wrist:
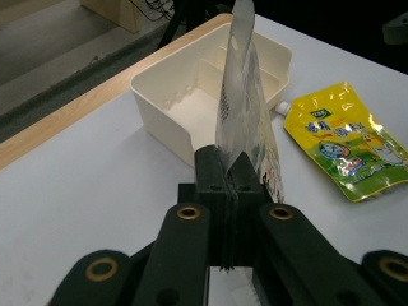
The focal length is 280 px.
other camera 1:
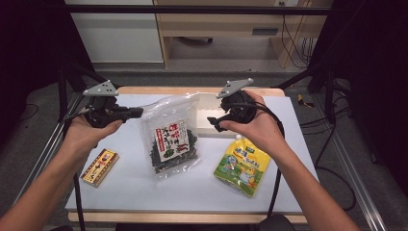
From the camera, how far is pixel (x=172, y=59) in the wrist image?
416 mm

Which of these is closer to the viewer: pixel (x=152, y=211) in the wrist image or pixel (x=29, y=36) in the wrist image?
pixel (x=152, y=211) in the wrist image

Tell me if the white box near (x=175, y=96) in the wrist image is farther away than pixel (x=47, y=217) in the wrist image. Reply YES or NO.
YES

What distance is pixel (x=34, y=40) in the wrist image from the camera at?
1621 mm

